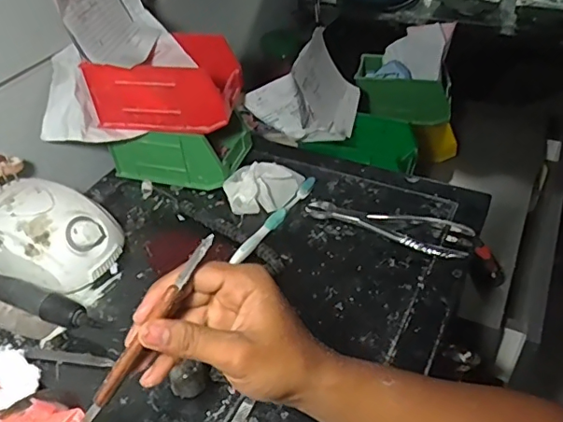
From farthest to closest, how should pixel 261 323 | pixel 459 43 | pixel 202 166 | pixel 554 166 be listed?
pixel 459 43 > pixel 554 166 > pixel 202 166 > pixel 261 323

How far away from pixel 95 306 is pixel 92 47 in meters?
0.28

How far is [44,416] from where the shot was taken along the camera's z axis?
34.3 centimetres

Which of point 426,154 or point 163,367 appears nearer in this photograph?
point 163,367

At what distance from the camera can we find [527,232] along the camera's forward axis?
883mm

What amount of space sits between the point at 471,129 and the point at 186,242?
583 millimetres

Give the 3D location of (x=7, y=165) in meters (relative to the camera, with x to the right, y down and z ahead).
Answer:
(-0.304, -0.050, 0.585)

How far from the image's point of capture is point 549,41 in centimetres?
95.5

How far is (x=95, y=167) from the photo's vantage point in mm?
705

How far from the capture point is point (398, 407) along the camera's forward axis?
37.3 centimetres

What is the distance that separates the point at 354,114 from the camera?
776mm

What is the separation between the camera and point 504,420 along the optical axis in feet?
1.28

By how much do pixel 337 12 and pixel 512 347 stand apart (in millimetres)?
754

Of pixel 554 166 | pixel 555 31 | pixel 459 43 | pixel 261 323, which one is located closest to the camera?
pixel 261 323

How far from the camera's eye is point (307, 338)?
36.5 centimetres

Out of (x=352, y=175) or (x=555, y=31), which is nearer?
(x=352, y=175)

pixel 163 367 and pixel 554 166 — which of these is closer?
pixel 163 367

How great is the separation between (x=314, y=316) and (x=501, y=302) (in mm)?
332

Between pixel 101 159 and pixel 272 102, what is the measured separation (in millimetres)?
242

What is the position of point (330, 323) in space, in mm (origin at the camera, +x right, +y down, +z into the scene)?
(49, 112, 517)

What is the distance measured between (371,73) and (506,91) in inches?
21.35

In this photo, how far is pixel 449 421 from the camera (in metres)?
0.38

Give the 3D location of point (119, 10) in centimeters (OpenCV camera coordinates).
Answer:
(-19.7, -24.3, 63.7)
